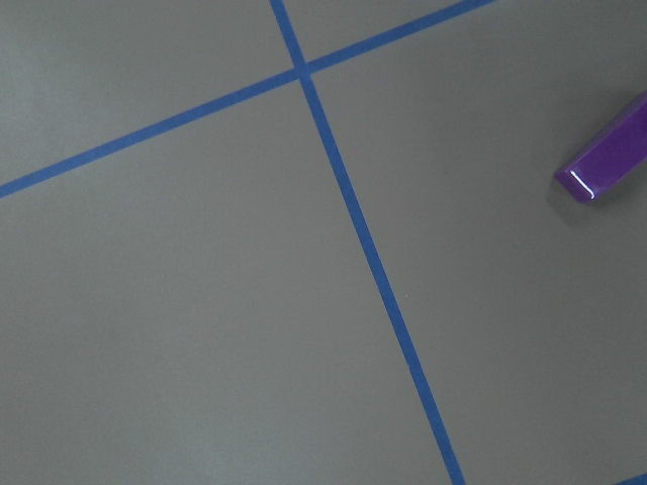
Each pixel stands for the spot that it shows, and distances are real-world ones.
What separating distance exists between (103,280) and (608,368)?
413 millimetres

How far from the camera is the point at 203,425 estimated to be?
38.4cm

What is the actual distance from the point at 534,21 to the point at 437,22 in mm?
78

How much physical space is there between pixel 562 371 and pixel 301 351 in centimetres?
20.7

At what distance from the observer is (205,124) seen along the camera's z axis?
0.39 m

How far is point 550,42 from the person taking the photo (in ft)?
1.24

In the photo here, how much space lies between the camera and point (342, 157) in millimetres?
384

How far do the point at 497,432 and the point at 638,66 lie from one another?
12.33 inches

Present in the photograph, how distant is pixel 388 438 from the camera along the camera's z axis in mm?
376

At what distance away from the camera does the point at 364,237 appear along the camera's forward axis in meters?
0.38

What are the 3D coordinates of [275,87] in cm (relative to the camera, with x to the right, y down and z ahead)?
(-4.0, -13.0, 38.7)

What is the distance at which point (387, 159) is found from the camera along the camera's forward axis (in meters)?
0.38

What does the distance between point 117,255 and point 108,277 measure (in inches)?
0.79

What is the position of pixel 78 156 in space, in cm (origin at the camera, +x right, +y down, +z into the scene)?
(-20.7, -7.5, 39.5)

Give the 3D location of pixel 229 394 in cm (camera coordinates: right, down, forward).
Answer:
(-7.7, 12.2, 38.4)

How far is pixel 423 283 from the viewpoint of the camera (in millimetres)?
377

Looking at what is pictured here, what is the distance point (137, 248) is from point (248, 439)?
0.18m

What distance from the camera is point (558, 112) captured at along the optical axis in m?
0.38
